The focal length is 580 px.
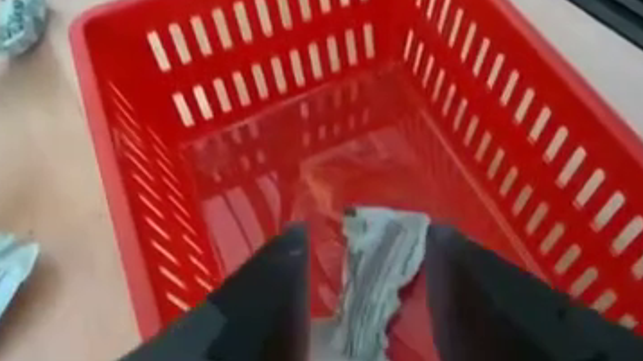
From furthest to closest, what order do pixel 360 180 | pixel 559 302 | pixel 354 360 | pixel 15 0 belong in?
1. pixel 15 0
2. pixel 360 180
3. pixel 354 360
4. pixel 559 302

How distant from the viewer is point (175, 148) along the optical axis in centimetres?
19.8

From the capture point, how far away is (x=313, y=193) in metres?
0.19

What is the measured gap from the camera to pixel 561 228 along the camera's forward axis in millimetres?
158

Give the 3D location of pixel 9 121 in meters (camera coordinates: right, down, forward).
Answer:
(-0.121, -0.023, 0.221)

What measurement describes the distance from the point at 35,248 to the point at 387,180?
0.11 metres

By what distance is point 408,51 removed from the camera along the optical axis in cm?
20.4

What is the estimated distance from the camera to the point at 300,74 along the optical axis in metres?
0.21

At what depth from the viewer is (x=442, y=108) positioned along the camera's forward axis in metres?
0.20

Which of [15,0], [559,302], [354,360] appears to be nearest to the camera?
[559,302]

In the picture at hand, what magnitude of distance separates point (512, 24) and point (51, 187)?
160 millimetres

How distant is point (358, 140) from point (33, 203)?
0.11 metres

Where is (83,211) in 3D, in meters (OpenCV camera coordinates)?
(-0.081, 0.010, 0.197)

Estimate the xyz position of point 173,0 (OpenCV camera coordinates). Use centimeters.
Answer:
(-4.4, -5.3, 16.9)

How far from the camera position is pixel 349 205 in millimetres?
184

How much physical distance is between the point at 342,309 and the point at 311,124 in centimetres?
7.1

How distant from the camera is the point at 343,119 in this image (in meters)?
0.20

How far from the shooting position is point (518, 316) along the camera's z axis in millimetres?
71

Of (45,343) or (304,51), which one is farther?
(304,51)

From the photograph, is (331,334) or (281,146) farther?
(281,146)

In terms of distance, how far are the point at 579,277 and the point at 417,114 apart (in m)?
0.08

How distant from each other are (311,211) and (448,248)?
0.313 ft

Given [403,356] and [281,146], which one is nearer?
[403,356]
